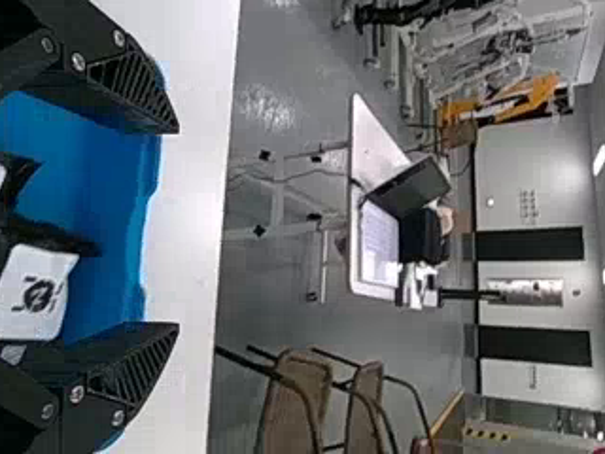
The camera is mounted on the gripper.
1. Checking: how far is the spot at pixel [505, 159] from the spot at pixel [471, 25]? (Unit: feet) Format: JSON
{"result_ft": 12.5}
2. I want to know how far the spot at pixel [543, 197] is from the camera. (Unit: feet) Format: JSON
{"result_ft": 25.0}
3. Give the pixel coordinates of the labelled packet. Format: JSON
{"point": [31, 290]}
